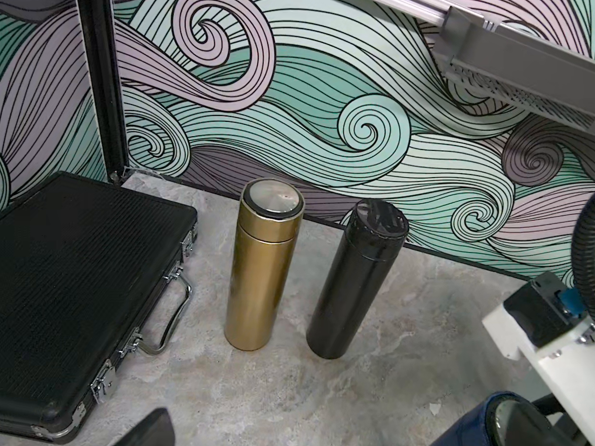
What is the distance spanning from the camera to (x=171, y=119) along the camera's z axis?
64.3cm

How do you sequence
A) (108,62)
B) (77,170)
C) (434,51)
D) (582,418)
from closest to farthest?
1. (582,418)
2. (434,51)
3. (108,62)
4. (77,170)

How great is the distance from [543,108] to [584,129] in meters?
0.061

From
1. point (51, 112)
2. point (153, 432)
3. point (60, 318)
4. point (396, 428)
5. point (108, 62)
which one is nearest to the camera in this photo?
point (153, 432)

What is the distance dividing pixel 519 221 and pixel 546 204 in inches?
2.33

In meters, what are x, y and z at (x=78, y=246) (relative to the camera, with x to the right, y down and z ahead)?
(-0.263, 0.028, 0.444)

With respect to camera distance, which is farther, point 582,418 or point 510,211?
point 510,211

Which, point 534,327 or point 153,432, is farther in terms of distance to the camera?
point 534,327

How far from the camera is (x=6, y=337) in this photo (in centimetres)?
35.4

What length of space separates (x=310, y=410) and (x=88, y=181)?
0.439 m

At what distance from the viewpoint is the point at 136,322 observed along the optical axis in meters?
0.414

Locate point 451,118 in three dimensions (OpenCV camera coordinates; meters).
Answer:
(0.273, -0.172, 0.558)

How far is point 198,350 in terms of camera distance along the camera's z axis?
1.453 ft

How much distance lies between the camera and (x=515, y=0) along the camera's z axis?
0.443 metres

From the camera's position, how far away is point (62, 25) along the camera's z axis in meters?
0.504

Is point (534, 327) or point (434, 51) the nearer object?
point (534, 327)

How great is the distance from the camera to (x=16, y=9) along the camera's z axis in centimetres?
43.6

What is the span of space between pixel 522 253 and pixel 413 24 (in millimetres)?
526

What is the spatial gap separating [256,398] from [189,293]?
0.548ft

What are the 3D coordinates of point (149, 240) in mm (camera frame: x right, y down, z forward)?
(-193, 22, 472)

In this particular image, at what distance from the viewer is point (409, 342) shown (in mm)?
503

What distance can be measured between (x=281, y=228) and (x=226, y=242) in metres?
0.286

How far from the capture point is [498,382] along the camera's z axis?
1.572 feet
